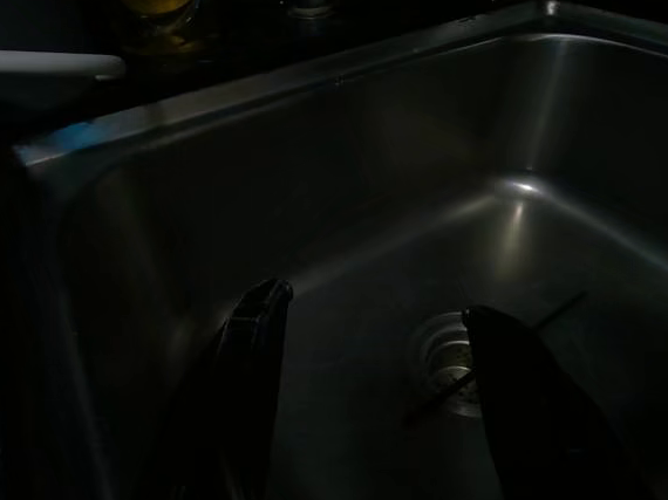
the surface at (451, 197) distance from lens:
52.6 cm.
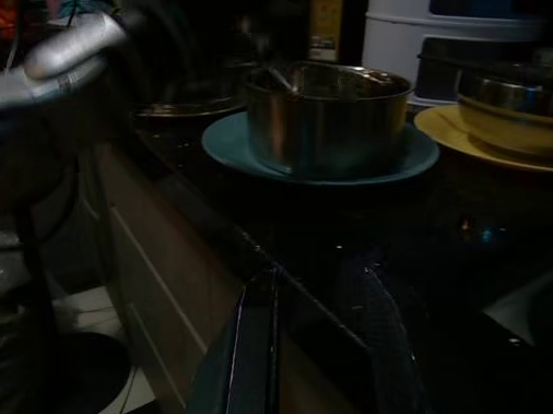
the surface at (379, 66) distance from lens:
60.9 cm.
